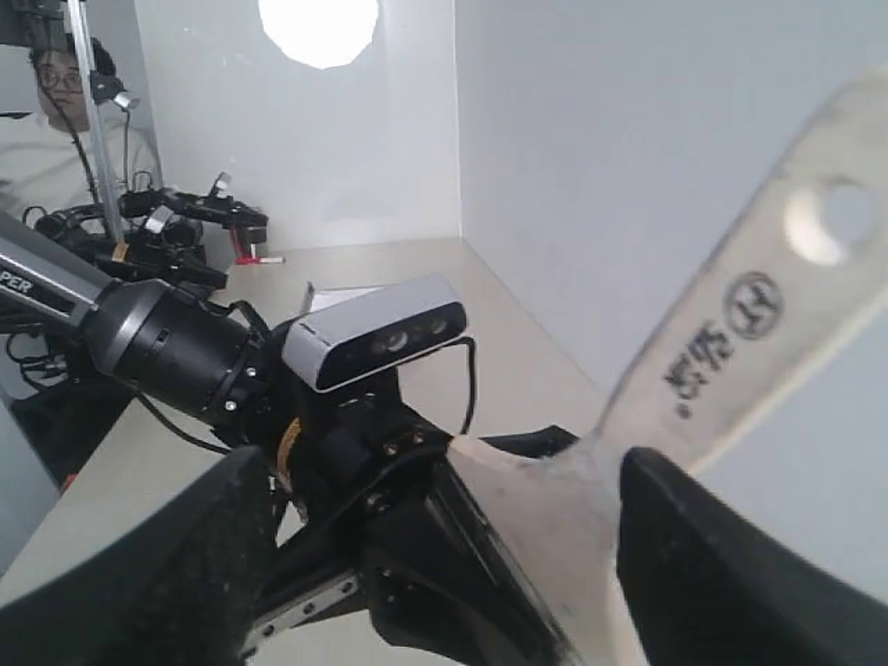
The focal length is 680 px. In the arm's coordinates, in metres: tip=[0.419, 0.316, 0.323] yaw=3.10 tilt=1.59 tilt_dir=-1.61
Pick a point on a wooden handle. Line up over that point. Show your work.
Wooden handle: at (701, 355)
Where the gripper would land: below the picture
Offset right in the picture ≈ 0.050 m
Offset up in the picture ≈ 0.016 m
Picture right, in the arm's axes = (cos(yaw), sin(yaw)) = (cos(3.10), sin(3.10)) = (-0.999, 0.042)
Picture up, in the arm's axes = (-sin(yaw), cos(yaw)) = (-0.042, -0.999)
Move = offset right * picture right + offset up * picture up = 0.050 * (-0.999, 0.042) + 0.016 * (-0.042, -0.999) = (-0.051, -0.014) m
New position = tip + move = (0.419, 0.316) + (-0.051, -0.014) = (0.368, 0.302) m
Distance to move = sqrt((-0.051)^2 + (-0.014)^2) = 0.053 m
Lined up already (within 0.02 m)? 0.053 >= 0.02, so no
